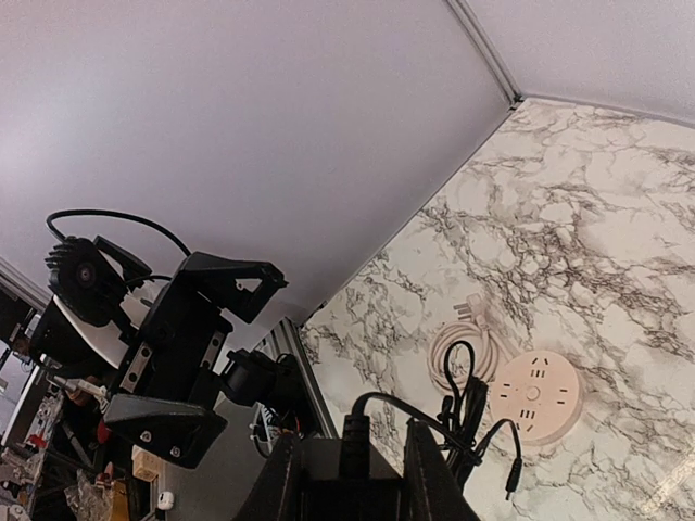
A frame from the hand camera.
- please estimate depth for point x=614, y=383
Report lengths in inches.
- 11.8 in
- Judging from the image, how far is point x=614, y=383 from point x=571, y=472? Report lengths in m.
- 0.100 m
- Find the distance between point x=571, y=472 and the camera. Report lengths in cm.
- 27.7 cm
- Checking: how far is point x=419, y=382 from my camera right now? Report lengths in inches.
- 18.9 in
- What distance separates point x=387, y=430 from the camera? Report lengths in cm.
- 46.5 cm
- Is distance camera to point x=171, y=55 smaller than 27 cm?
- no
